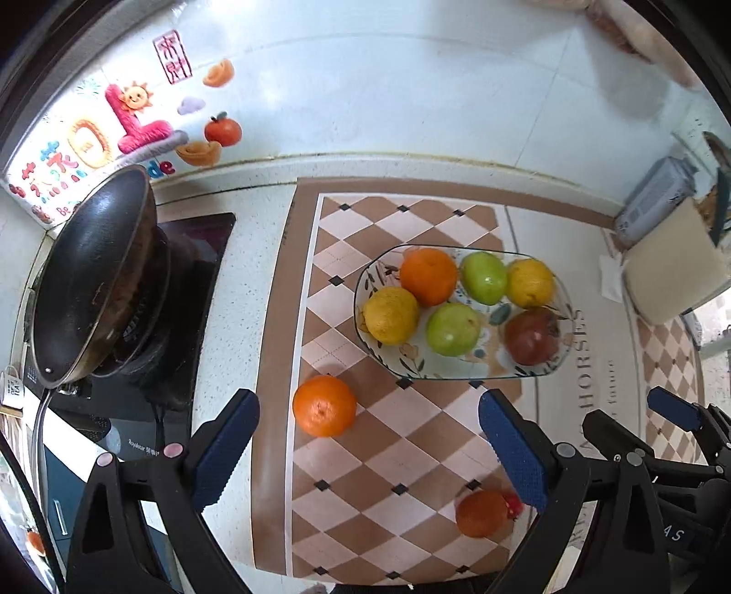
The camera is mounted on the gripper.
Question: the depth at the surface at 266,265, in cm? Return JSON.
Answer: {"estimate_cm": 35.4}

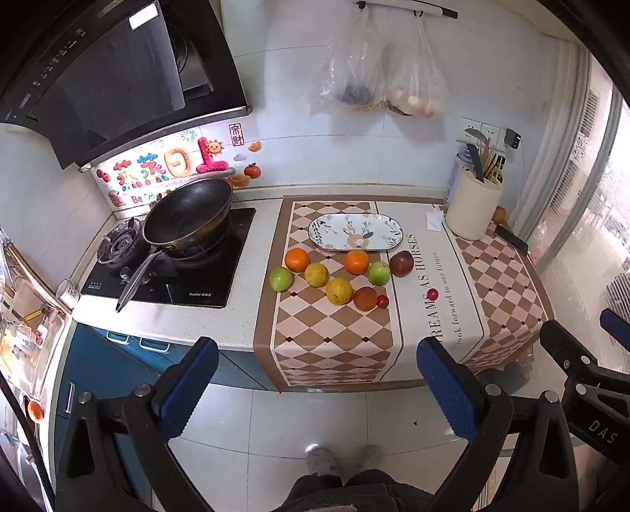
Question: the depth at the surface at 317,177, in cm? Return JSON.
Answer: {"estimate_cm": 81.0}

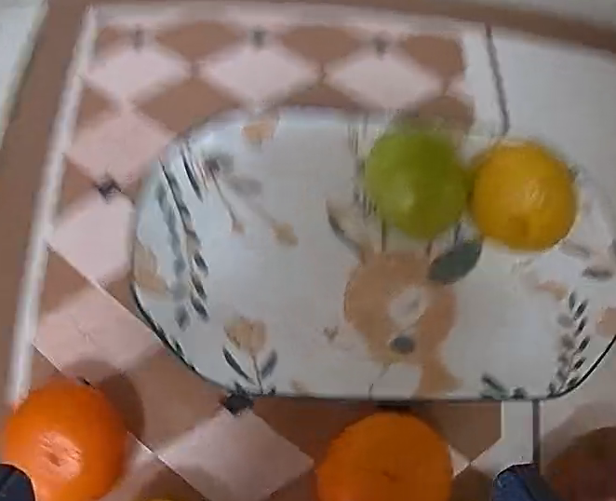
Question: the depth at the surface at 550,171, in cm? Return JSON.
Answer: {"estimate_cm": 27.6}

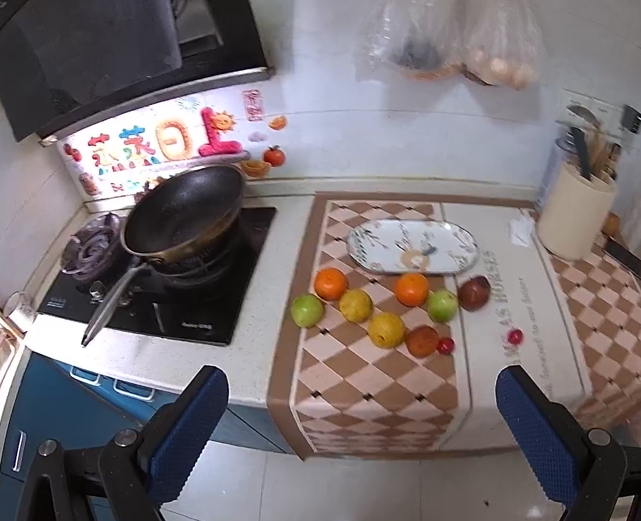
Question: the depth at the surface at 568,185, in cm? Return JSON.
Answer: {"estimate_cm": 52.9}

